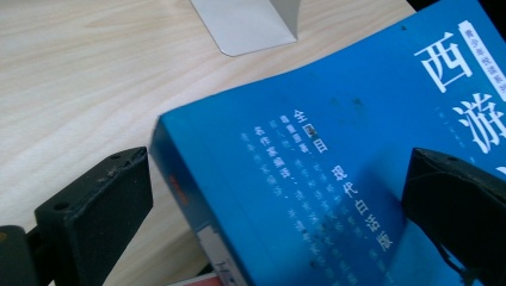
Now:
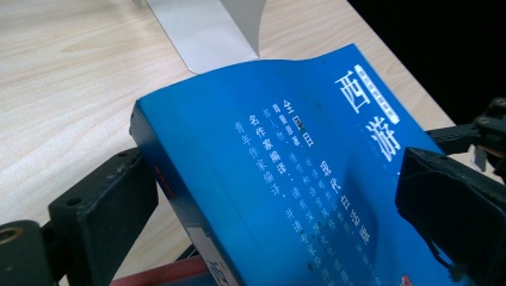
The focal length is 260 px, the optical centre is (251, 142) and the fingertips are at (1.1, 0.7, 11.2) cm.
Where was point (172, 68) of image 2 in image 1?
[203, 49]
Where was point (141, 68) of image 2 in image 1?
[169, 48]
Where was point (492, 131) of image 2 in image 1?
out of view
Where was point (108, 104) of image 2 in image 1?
[133, 85]
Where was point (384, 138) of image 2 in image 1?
[484, 123]
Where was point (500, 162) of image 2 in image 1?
out of view
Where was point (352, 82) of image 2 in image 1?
[447, 49]
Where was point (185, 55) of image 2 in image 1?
[217, 36]
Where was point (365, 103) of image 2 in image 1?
[463, 76]
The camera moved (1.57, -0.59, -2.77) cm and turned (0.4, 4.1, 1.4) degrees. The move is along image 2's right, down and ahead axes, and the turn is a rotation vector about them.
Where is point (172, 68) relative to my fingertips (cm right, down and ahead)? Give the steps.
In image 1: (203, 49)
Lens distortion: small
Without the rotation = (203, 49) rotated by (-0.4, -4.1, -1.4) degrees = (181, 51)
Shift in y = 51 - 68 = -17 px
Pixels from centre = 51 - 142 = -91 px
Depth = (focal length * move down - pixels from centre * move ahead) / shift = (260 * (-0.59) - (-91) * (-2.77)) / (-17) = (-153.4 - 252.07) / (-17) = -405.47 / (-17) = 23.9 cm
Right of the camera = (x - centre x) * depth / focal length = (172 - 251) * 23.9 / 260 = -7.3 cm
Down from the camera = (y - centre y) * depth / focal length = (68 - 142) * 23.9 / 260 = -6.8 cm
From the fingertips = (right, down, depth) - fingertips = (-7.3, -6.8, 23.9) - (1.1, 0.7, 11.2) = (-8.4, -7.5, 12.7) cm
Is that point where the fingertips would close? no
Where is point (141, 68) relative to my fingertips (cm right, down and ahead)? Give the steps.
In image 1: (169, 48)
Lens distortion: small
Without the rotation = (169, 48) rotated by (-0.4, -4.1, -1.4) degrees = (146, 50)
Shift in y = 50 - 68 = -18 px
Pixels from centre = 50 - 142 = -92 px
Depth = (focal length * move down - pixels from centre * move ahead) / shift = (260 * (-0.59) - (-92) * (-2.77)) / (-18) = (-153.4 - 254.84) / (-18) = -408.24 / (-18) = 22.7 cm
Right of the camera = (x - centre x) * depth / focal length = (141 - 251) * 22.7 / 260 = -9.6 cm
Down from the camera = (y - centre y) * depth / focal length = (68 - 142) * 22.7 / 260 = -6.5 cm
From the fingertips = (right, down, depth) - fingertips = (-9.6, -6.5, 22.7) - (1.1, 0.7, 11.2) = (-10.7, -7.2, 11.5) cm
Is that point where the fingertips would close? no
